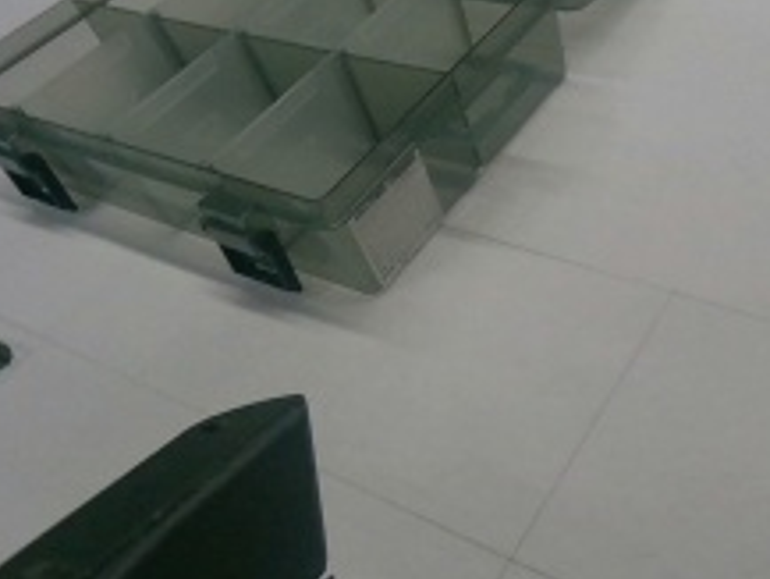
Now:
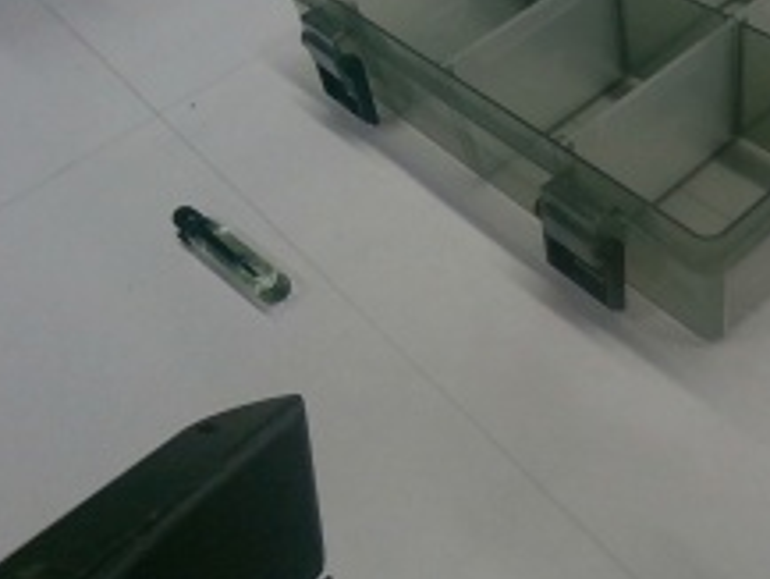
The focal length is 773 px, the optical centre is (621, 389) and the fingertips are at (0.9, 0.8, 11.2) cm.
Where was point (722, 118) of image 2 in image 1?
[359, 132]
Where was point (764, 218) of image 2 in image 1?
[368, 180]
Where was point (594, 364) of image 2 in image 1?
[284, 336]
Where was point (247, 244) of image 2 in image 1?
out of view
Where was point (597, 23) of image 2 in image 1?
[244, 85]
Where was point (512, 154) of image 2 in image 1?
[176, 190]
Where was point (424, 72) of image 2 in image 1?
[89, 147]
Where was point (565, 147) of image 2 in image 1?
[209, 168]
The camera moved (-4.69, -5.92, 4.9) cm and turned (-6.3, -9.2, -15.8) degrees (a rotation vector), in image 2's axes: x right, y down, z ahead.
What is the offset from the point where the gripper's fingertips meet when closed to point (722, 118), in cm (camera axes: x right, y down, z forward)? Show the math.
Match in image 1: (359, 132)
Lens distortion: small
With the camera's turn undone = (359, 132) rotated by (6.3, 9.2, 15.8) degrees = (572, -2)
Disparity in x = 572 - 722 = -150 px
Pixels from centre = 572 - 621 = -49 px
Depth = (focal length × move right - pixels from centre × move ahead) / disparity = (773 × (-4.69) - (-49) × 4.9) / (-150) = (-3625.37 - (-240.1)) / (-150) = -3385.27 / (-150) = 22.6 cm
Right of the camera = (x - centre x) × depth / focal length = (722 - 621) × 22.6 / 773 = 3.0 cm
Down from the camera = (y - centre y) × depth / focal length = (118 - 389) × 22.6 / 773 = -7.9 cm
From the fingertips = (right, down, depth) - fingertips = (3.0, -7.9, 22.6) - (0.9, 0.8, 11.2) = (2.1, -8.7, 11.4) cm
Between the fingers? no
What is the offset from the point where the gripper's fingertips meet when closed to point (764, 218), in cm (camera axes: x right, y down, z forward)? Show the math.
Match in image 1: (368, 180)
Lens distortion: small
With the camera's turn undone = (368, 180) rotated by (6.3, 9.2, 15.8) degrees = (568, 50)
Disparity in x = 568 - 764 = -196 px
Pixels from centre = 568 - 621 = -53 px
Depth = (focal length × move right - pixels from centre × move ahead) / disparity = (773 × (-4.69) - (-53) × 4.9) / (-196) = (-3625.37 - (-259.7)) / (-196) = -3365.67 / (-196) = 17.2 cm
Right of the camera = (x - centre x) × depth / focal length = (764 - 621) × 17.2 / 773 = 3.2 cm
Down from the camera = (y - centre y) × depth / focal length = (218 - 389) × 17.2 / 773 = -3.8 cm
From the fingertips = (right, down, depth) - fingertips = (3.2, -3.8, 17.2) - (0.9, 0.8, 11.2) = (2.3, -4.6, 6.0) cm
Between the fingers? no
